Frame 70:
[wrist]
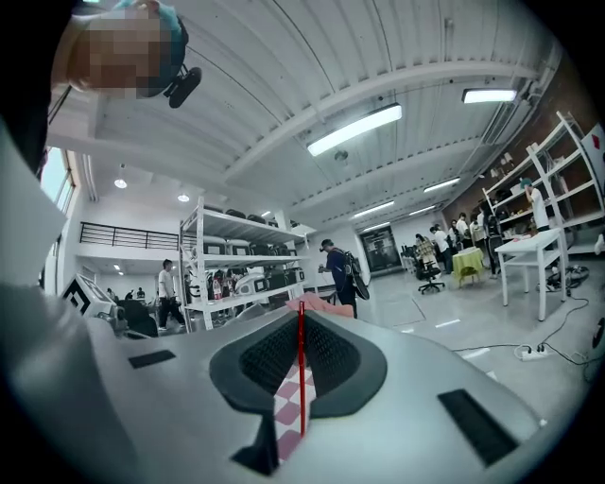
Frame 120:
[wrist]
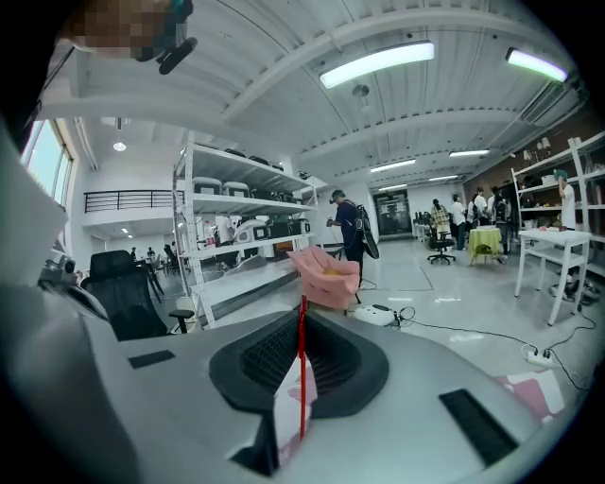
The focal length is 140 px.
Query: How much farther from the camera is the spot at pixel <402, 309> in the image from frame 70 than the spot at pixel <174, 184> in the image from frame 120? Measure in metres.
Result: 1.15 meters
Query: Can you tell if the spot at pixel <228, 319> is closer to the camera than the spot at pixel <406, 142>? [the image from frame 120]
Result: yes
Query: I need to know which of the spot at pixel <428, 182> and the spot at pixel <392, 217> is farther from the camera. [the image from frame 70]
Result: the spot at pixel <392, 217>
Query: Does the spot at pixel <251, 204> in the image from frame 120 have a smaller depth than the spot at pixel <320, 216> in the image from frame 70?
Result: yes
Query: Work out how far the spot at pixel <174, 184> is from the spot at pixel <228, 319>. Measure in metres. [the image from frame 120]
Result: approximately 1.68 meters
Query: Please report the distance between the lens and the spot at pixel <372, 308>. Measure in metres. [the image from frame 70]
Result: approximately 2.87 meters
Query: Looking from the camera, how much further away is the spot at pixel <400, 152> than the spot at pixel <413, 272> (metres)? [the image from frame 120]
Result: approximately 0.84 meters
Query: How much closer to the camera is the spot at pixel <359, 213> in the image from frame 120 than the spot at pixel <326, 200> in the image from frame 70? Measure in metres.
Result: 1.31 meters
